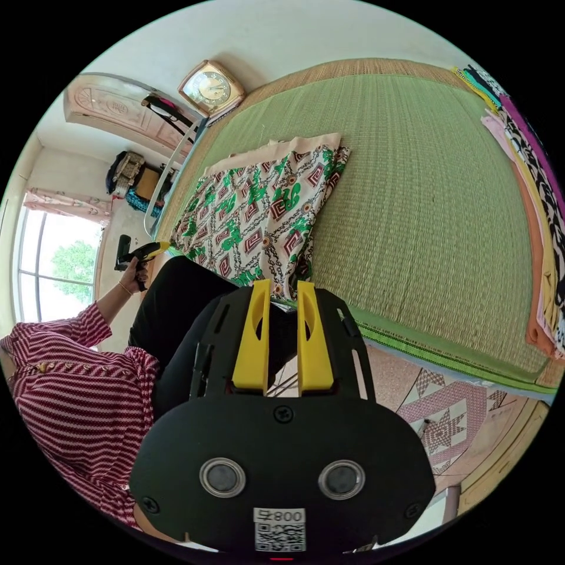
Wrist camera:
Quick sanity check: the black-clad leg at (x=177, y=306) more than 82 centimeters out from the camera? no
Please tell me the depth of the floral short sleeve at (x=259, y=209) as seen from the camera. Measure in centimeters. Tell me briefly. Along the camera's viewing axis, the floral short sleeve at (x=259, y=209) is 38.1 centimeters out.
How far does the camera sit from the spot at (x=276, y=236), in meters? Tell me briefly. In this image, the depth of the spot at (x=276, y=236) is roughly 0.316 meters.
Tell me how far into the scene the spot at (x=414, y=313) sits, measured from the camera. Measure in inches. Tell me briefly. In camera coordinates, the spot at (x=414, y=313) has a depth of 7.6 inches.
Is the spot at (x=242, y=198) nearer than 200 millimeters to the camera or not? no
